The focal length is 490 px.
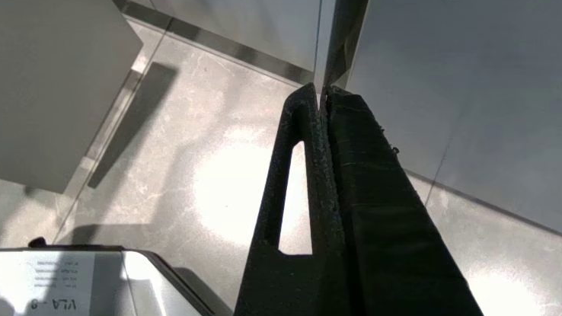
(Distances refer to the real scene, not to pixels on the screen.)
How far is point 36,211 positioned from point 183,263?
0.282m

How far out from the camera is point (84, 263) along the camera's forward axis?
25.62 inches

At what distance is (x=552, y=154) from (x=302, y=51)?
0.377 meters

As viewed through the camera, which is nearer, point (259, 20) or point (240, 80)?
point (259, 20)

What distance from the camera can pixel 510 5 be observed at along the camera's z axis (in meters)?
0.324

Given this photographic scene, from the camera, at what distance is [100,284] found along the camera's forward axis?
650mm

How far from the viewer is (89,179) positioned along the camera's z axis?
2.905 ft

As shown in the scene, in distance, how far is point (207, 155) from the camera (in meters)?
0.883

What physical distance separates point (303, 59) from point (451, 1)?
440 millimetres

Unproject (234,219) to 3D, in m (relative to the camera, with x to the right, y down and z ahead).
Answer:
(-0.079, 0.105, 0.864)

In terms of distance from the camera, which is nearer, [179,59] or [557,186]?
[557,186]

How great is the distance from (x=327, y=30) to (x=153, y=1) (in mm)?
318

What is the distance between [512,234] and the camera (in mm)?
835

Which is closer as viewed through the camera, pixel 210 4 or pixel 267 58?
pixel 210 4

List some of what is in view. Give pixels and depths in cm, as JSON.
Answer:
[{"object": "floor", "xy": [177, 164], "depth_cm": 88.2}]

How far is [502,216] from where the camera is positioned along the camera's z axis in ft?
2.742

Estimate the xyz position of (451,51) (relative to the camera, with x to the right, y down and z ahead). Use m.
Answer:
(0.145, -0.091, 0.409)

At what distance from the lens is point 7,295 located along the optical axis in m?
0.663
